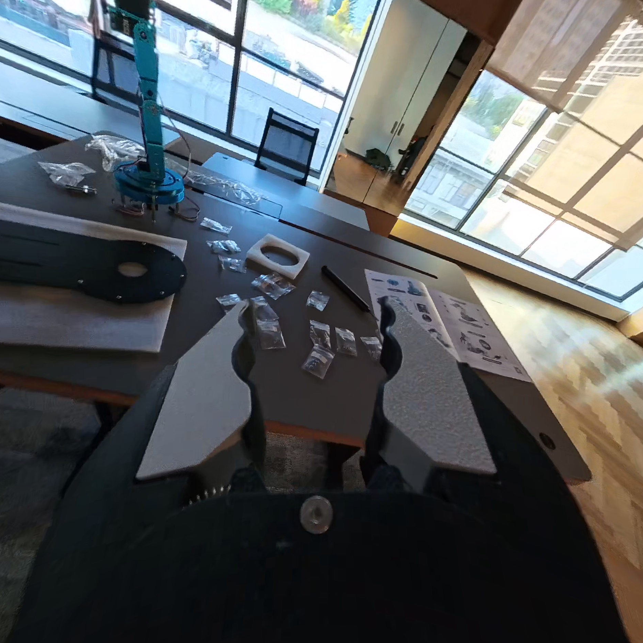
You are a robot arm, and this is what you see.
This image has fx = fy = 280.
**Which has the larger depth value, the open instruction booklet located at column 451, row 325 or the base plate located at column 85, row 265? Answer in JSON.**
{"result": "open instruction booklet"}

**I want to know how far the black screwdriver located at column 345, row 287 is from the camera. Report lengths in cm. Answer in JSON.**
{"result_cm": 64.3}

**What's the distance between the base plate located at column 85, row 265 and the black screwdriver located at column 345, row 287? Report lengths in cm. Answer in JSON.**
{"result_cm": 47.2}

